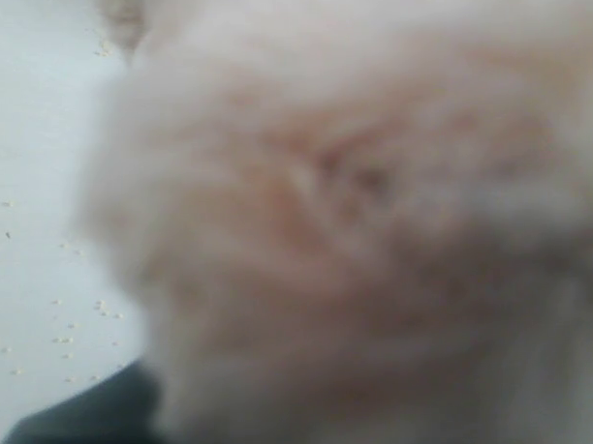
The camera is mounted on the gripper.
Is point <45, 7> nearer than 3.8 inches to the camera or not? Write 1 for yes and 0 for no. Answer: 0
What's the z-distance of point <20, 385> from the camera? Give it in inches. Answer: 7.8 inches
Between point <62, 276> and point <45, 7>, how far is it? Give it in inches. Answer: 4.9 inches
Need depth of point <63, 89> from the camera. Give it in inches. Answer: 8.7 inches
